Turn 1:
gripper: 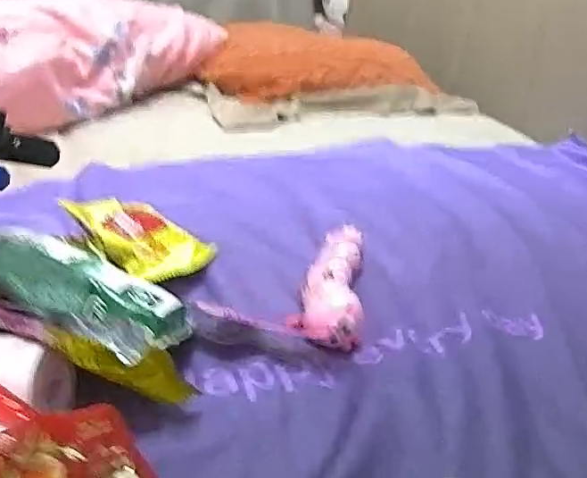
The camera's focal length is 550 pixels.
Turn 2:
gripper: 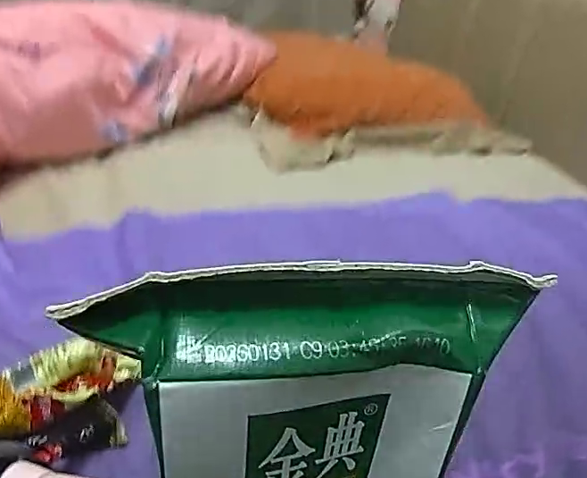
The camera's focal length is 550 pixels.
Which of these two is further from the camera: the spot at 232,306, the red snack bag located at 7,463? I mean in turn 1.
The spot at 232,306 lies farther out.
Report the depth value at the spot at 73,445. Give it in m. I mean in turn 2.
Estimated at 0.290 m.
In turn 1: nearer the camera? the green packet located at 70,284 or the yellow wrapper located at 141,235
The green packet is nearer.
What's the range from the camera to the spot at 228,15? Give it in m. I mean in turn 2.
I'd estimate 2.003 m.
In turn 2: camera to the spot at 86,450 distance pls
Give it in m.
I'd estimate 0.303 m.
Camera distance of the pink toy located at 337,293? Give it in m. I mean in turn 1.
About 0.340 m.
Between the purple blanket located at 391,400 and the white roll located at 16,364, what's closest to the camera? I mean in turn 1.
Looks like the white roll.
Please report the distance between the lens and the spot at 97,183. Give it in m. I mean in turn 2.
Close to 0.663 m.
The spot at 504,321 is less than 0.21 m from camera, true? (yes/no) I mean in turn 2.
yes
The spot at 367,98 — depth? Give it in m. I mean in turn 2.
Around 0.837 m.
